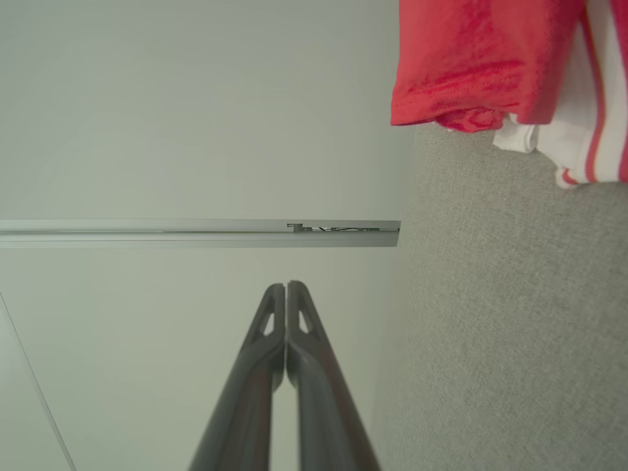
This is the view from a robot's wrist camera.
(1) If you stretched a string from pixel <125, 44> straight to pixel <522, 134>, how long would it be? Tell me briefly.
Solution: Close to 70.9 centimetres.
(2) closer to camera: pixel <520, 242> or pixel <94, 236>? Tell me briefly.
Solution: That would be pixel <520, 242>.
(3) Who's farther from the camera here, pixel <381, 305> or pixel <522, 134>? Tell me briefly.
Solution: My answer is pixel <381, 305>.
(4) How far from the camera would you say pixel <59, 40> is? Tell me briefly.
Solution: Somewhere near 59.3 centimetres.
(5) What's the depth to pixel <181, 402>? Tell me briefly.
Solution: Close to 91.2 centimetres.
